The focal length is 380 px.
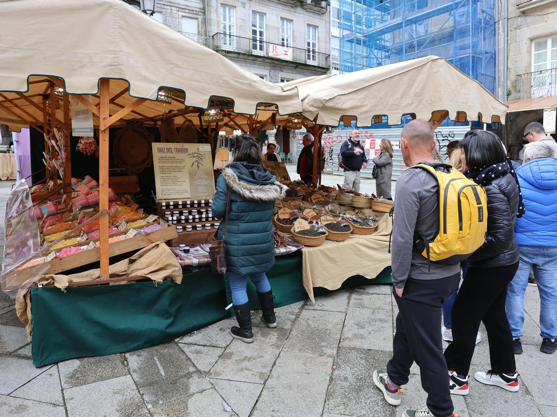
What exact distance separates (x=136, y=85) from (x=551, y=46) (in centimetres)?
1659

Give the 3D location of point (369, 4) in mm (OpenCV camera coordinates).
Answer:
(5046, -11388, 21084)

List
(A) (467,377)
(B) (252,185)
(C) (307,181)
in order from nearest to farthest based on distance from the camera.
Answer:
(A) (467,377), (B) (252,185), (C) (307,181)

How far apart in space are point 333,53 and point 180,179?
38386 millimetres

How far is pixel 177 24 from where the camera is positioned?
2377 cm

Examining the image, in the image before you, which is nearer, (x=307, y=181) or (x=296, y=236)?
(x=296, y=236)

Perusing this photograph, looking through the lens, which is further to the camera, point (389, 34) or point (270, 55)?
point (270, 55)

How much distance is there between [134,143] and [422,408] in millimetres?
4724

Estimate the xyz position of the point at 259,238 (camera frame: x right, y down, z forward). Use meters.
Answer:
(-0.16, 0.25, 3.21)

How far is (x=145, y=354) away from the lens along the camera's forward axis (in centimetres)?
306

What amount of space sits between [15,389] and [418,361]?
2.60 metres

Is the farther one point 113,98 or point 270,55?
point 270,55

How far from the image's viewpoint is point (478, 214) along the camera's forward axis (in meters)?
1.86

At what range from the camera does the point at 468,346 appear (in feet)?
7.87

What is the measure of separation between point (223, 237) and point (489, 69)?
17246mm

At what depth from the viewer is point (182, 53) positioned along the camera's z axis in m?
2.94

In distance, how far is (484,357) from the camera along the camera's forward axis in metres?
3.00

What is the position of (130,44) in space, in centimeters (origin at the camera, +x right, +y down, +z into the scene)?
(-103, -114, 269)

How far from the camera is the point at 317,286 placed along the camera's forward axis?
4094 millimetres

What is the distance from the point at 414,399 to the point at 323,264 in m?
1.80

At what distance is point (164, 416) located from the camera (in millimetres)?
2373

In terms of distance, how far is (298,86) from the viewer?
495cm

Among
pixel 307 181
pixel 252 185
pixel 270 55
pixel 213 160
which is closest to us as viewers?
pixel 252 185
